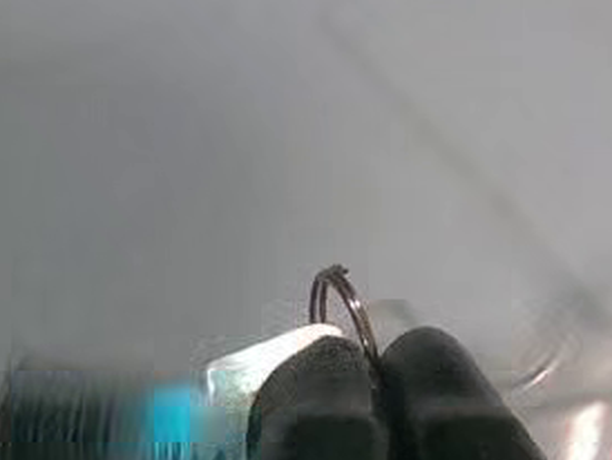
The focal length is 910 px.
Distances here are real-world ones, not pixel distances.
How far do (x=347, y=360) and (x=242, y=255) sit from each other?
0.116ft

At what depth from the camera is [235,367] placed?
11.7 centimetres

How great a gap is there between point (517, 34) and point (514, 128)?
0.085 ft

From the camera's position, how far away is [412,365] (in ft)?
0.323

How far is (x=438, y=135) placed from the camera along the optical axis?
5.70 inches

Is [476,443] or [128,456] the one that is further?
[128,456]

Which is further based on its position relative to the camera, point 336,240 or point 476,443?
point 336,240

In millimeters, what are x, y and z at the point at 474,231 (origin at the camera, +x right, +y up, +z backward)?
(24, 0, -128)

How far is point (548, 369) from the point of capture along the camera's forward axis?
113mm

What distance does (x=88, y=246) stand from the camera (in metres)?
0.134

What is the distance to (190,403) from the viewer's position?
0.412ft

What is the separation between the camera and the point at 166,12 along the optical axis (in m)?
0.182

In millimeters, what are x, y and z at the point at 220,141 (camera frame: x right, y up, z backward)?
(-14, 14, -150)

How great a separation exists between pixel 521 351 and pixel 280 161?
5.0 cm

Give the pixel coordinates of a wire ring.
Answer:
(347, 295)

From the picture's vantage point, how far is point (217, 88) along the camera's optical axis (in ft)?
0.531
